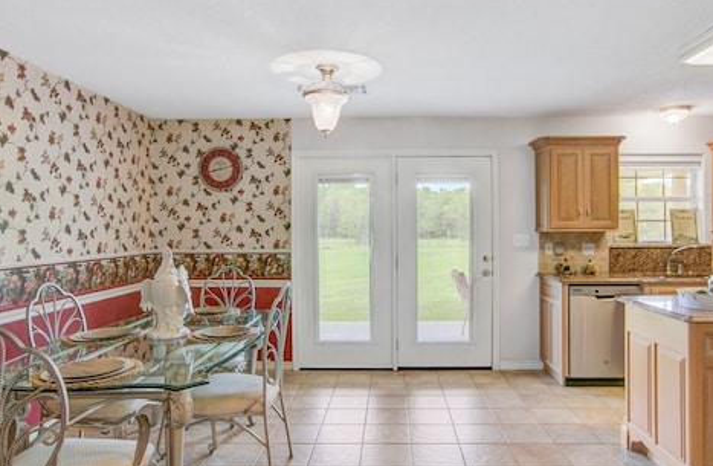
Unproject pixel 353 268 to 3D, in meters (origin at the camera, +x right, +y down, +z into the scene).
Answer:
(-0.02, 0.31, 4.83)

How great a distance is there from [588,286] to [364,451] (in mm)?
2289

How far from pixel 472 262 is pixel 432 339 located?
79 cm

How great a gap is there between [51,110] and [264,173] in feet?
5.75

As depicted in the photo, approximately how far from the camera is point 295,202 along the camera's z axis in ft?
15.9

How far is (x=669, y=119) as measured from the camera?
13.9ft

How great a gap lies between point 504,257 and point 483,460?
2.18 metres

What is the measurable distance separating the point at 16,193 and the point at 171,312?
1351 millimetres

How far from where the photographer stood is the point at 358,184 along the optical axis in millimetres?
4823

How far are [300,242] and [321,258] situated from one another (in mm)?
243

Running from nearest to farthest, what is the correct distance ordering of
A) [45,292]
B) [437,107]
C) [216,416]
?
1. [216,416]
2. [45,292]
3. [437,107]

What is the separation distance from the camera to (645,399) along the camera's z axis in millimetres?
2836

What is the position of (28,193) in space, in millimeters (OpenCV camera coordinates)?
(-1955, -238, 3341)

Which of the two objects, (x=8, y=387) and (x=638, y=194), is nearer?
(x=8, y=387)

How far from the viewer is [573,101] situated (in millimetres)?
4114

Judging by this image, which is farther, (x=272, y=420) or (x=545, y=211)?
(x=545, y=211)

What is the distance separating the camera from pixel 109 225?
4.27 metres

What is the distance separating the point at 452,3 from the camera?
2338 mm

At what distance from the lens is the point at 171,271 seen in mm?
2651

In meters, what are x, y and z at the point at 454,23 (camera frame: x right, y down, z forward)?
(0.48, -1.01, 2.56)

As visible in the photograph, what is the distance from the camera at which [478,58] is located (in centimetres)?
308

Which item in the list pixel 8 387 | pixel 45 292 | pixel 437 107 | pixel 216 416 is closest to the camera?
pixel 8 387
